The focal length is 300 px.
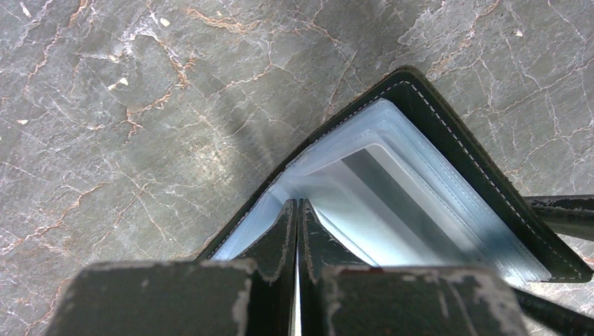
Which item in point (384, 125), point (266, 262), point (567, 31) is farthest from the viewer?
point (567, 31)

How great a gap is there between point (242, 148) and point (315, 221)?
56 mm

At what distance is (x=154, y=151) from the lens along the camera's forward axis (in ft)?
0.462

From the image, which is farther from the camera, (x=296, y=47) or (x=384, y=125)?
(x=296, y=47)

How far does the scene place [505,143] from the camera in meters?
0.160

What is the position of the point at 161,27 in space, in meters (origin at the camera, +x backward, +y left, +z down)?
(-0.129, 0.060, -0.060)

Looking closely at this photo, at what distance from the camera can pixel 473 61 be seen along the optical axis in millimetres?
147

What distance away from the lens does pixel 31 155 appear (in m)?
0.135

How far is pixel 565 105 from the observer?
0.520ft

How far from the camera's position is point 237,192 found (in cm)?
15.0

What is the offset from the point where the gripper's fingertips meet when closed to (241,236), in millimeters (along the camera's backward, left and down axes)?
(-6, 29, 16)

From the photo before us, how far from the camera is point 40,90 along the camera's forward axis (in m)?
0.129

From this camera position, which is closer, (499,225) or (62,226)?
(499,225)

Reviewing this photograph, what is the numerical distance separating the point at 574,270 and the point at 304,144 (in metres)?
0.114

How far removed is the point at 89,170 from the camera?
140 millimetres

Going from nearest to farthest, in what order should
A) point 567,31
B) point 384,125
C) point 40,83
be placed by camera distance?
point 384,125 < point 40,83 < point 567,31

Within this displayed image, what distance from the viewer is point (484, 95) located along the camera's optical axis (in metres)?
0.152

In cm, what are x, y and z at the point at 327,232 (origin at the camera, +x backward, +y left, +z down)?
(-10.0, -0.8, 2.1)

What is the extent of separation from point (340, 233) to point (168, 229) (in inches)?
3.35

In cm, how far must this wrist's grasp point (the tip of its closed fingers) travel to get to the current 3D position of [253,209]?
2.3

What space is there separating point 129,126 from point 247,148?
0.054m

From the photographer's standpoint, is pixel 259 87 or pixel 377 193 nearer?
pixel 377 193

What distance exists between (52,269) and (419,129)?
0.182 meters

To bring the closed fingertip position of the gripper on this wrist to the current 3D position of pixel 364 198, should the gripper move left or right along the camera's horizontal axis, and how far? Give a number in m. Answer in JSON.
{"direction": "right", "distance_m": 0.027}

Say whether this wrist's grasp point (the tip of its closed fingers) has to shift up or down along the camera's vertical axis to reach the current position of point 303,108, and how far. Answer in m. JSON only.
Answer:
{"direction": "up", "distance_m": 0.047}

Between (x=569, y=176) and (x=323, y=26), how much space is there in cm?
16.1

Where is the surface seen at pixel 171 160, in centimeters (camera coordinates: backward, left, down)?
(-14.3, 6.1, -0.4)
